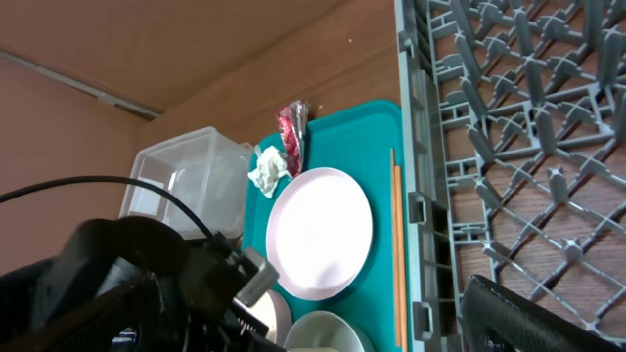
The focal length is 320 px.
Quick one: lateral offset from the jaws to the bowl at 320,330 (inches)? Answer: The TCP must translate sideways to align with the bowl at 320,330, by 0.5in right.
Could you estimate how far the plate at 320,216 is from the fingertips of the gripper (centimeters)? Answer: The distance separating the plate at 320,216 from the fingertips is 38.0cm.
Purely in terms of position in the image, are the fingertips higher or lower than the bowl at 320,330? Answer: In the image, the fingertips appear higher than the bowl at 320,330.
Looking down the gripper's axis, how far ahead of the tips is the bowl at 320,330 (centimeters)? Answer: The bowl at 320,330 lies ahead of the gripper tips, along the gripper axis, by 21.2cm.
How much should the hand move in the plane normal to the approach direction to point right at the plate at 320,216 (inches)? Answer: Aligning the claw with the plate at 320,216 in the tool frame takes 0.5in right and 7.2in down.
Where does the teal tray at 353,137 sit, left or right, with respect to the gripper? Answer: Relative to the end effector, the teal tray at 353,137 falls on the right.
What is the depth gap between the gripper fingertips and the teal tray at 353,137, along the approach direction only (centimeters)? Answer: The forward offset of the teal tray at 353,137 from the gripper's fingertips along the gripper's pointing direction is 38.7cm.
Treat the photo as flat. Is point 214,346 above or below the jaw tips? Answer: Point 214,346 appears below the jaw tips in the photo.
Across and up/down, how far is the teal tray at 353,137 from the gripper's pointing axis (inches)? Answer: The sideways and vertical offset from the gripper's axis to the teal tray at 353,137 is 2.5in right and 3.0in down.
